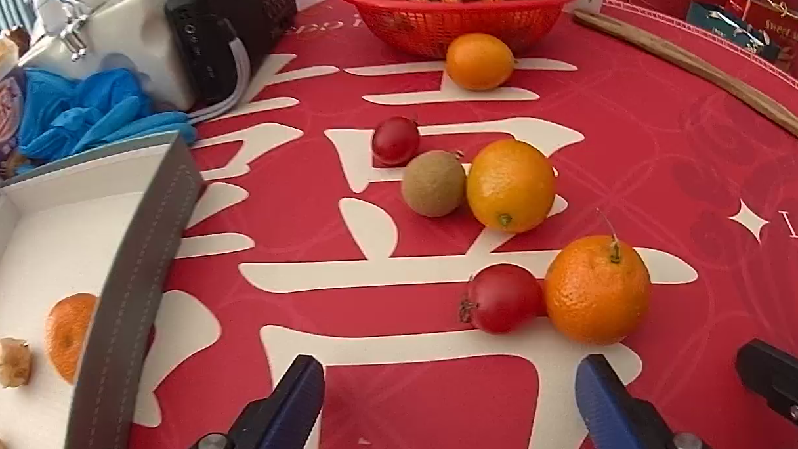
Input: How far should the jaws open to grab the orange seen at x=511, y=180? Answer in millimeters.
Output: The breadth of the orange seen at x=511, y=180 is about 32 millimeters.
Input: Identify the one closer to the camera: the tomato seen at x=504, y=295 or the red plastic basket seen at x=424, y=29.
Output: Out of the tomato seen at x=504, y=295 and the red plastic basket seen at x=424, y=29, closest to the camera is the tomato.
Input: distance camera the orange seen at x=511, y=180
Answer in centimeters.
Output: Relative to the camera, the orange seen at x=511, y=180 sits at a depth of 13.5 centimeters.
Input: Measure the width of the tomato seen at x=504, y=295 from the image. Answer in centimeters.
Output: In reality, the tomato seen at x=504, y=295 is 2.5 centimeters wide.
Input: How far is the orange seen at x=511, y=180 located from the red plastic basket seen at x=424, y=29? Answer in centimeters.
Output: distance from the orange seen at x=511, y=180 to the red plastic basket seen at x=424, y=29 is roughly 13.1 centimeters
